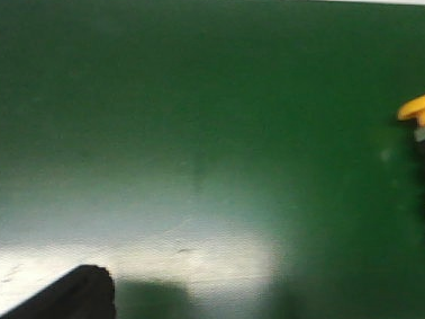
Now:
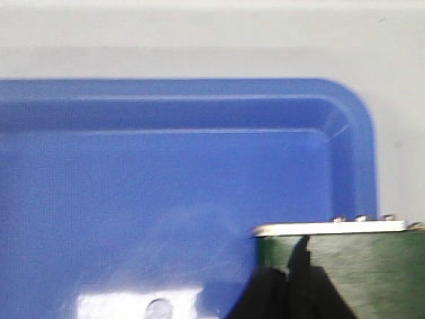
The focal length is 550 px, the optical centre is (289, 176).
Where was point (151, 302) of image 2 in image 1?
out of view
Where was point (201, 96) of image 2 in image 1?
out of view
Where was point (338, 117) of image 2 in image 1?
out of view
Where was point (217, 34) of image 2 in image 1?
out of view
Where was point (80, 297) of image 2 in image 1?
out of view
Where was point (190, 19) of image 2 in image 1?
out of view
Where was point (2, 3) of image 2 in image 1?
out of view
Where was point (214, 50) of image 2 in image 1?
out of view
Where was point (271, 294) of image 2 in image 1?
on the gripper
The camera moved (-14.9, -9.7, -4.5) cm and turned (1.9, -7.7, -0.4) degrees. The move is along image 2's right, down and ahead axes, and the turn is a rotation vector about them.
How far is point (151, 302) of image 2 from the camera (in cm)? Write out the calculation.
In image 1: out of view, so can't triangulate
Depth: about 33.3 cm
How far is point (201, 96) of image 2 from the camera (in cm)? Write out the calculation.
In image 1: out of view, so can't triangulate
Depth: about 32.9 cm
